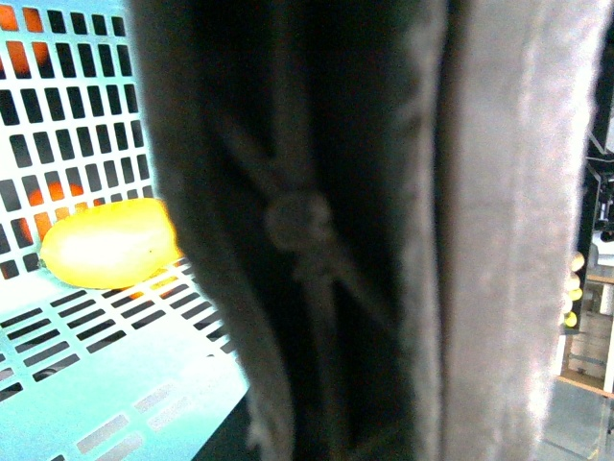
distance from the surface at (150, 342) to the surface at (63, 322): 67 mm
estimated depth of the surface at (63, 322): 254 mm
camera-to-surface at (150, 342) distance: 239 mm
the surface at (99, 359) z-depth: 226 mm
